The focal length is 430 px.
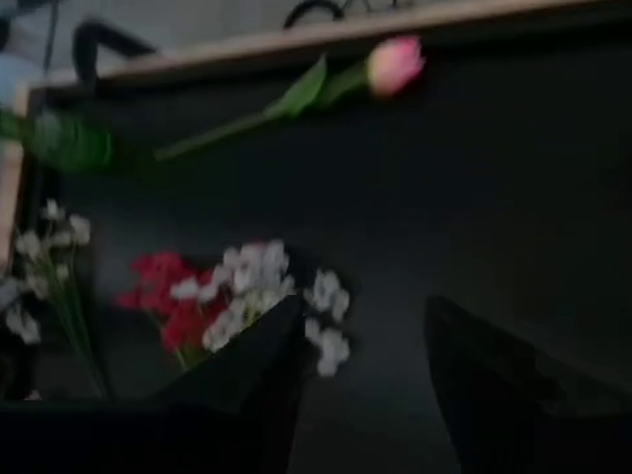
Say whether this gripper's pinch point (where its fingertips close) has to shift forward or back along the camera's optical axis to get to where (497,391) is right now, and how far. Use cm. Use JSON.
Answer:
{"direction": "back", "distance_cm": 4.1}

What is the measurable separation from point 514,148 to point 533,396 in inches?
11.09

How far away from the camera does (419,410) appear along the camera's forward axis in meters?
0.32

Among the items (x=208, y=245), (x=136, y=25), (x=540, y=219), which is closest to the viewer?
(x=540, y=219)

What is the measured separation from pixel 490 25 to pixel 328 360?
0.28 meters

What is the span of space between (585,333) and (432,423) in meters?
0.12

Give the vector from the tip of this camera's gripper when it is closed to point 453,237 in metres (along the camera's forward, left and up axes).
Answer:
(0.211, -0.090, 0.019)

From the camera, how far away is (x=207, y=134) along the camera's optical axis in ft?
1.57

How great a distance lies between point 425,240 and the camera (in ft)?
1.08

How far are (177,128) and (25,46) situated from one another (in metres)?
2.89

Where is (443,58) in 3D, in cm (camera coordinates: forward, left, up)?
(33.5, -10.0, 14.1)

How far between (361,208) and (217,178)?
17.9 centimetres

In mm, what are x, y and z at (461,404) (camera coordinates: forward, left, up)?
(80, -28, -32)

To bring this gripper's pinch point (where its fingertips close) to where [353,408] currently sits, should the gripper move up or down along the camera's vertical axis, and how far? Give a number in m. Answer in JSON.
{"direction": "down", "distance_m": 0.122}

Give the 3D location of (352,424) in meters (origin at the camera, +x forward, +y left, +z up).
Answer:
(0.349, -0.030, -0.154)

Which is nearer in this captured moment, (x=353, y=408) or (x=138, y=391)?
(x=353, y=408)

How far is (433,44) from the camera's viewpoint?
0.33 m

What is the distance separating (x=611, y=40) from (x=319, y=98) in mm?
218

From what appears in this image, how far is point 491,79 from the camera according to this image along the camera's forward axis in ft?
1.03

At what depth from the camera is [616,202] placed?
0.868 ft

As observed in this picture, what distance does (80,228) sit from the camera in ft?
1.92

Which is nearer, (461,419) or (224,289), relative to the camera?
(461,419)

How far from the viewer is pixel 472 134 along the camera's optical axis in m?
0.32

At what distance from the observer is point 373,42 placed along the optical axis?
0.36 meters

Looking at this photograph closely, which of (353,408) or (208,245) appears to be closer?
(353,408)

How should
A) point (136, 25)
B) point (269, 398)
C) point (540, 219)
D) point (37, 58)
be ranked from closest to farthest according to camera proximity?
point (269, 398) < point (540, 219) < point (136, 25) < point (37, 58)

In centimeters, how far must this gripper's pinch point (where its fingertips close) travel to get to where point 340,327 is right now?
26.0
